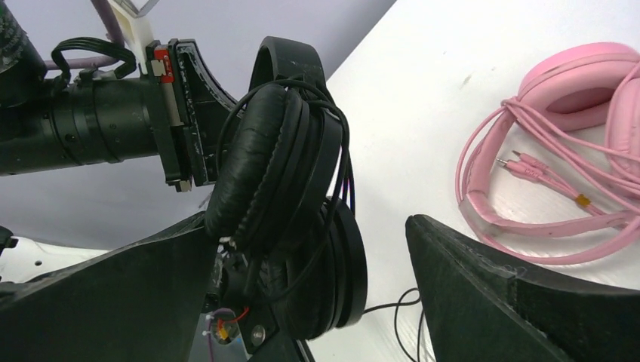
The small black headphones at <274, 219> or the pink headphones at <579, 92> — which is the hand nearer to? Answer in JSON. Answer: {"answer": "small black headphones"}
What's the horizontal offset of the ear cup at <303, 311> from the tool tip in this view (millimetres)? A rough figure will do. Answer in JSON. Positive means right. Answer: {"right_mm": -4}
